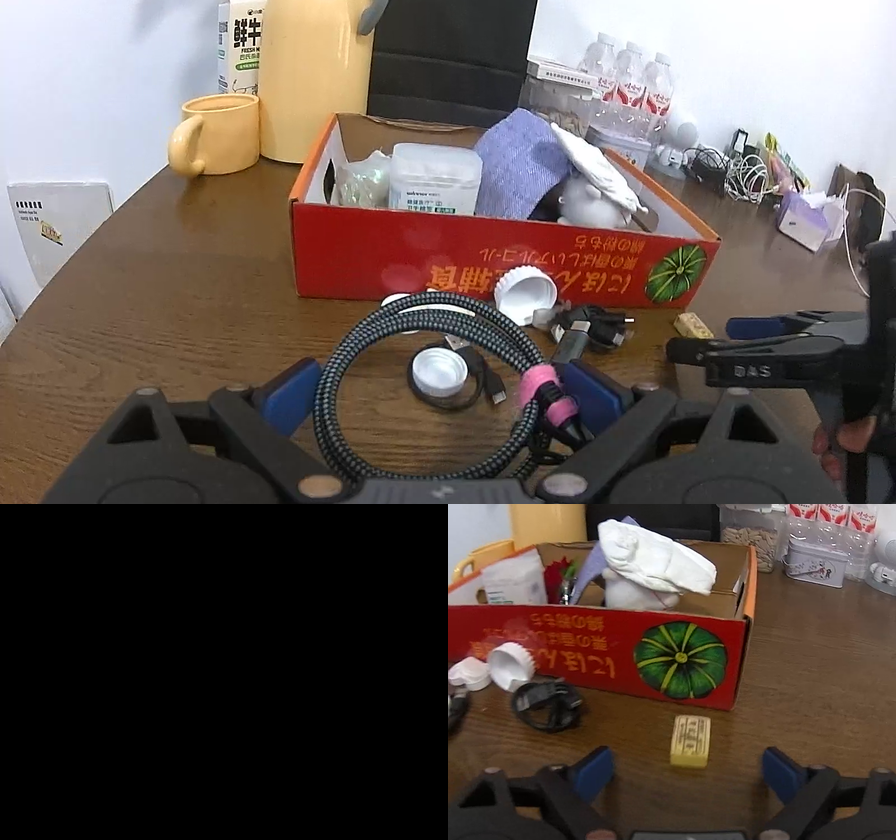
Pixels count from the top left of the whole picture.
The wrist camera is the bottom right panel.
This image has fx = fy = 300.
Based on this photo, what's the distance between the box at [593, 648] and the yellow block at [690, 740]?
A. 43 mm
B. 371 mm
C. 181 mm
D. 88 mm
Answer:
D. 88 mm
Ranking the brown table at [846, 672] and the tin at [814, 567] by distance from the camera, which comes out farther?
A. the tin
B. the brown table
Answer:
A. the tin
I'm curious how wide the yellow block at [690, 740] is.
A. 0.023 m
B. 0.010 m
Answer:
A. 0.023 m
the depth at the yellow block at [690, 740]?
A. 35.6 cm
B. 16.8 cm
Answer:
B. 16.8 cm
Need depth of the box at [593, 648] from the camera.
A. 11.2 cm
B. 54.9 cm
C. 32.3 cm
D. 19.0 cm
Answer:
D. 19.0 cm
